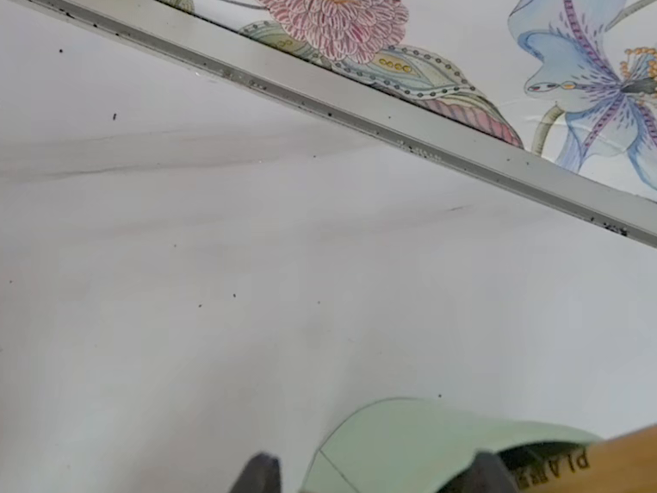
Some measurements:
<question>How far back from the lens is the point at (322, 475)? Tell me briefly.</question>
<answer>The camera sees the point at (322, 475) at a depth of 28.6 centimeters.</answer>
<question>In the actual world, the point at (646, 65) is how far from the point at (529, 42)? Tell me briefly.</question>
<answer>Straight-line distance, the point at (646, 65) to the point at (529, 42): 6.2 centimeters.</answer>
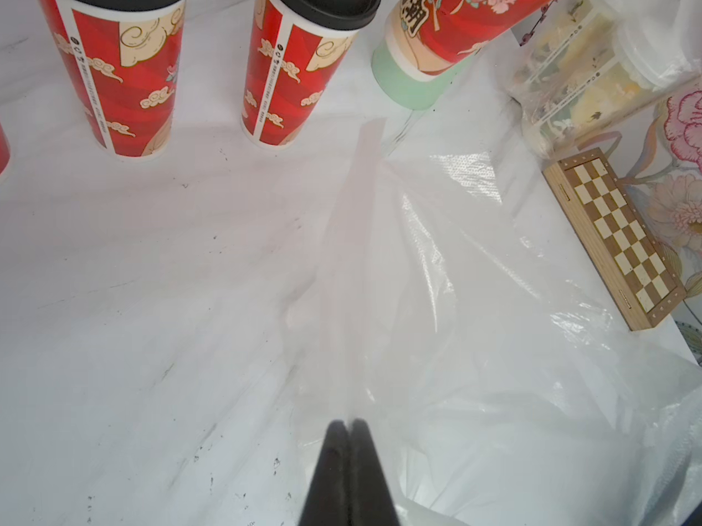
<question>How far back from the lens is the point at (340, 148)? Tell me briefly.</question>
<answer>The camera sees the point at (340, 148) at a depth of 40.9 centimeters.</answer>
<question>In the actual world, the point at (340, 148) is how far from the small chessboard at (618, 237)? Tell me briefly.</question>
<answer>Straight-line distance, the point at (340, 148) to the small chessboard at (618, 237): 41.9 centimeters.</answer>
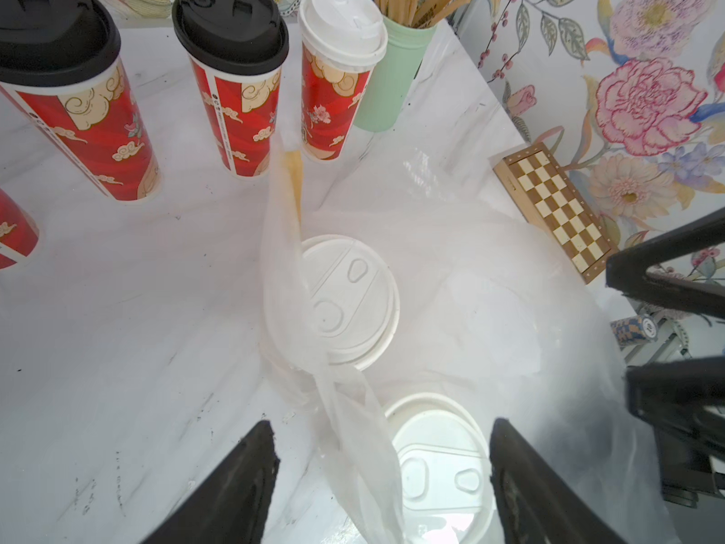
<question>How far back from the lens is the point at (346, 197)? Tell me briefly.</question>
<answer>The camera sees the point at (346, 197) at a depth of 43.1 centimeters.</answer>
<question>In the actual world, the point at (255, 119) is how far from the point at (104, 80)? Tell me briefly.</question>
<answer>Straight-line distance, the point at (255, 119) to the point at (104, 80): 11.1 centimeters.</answer>
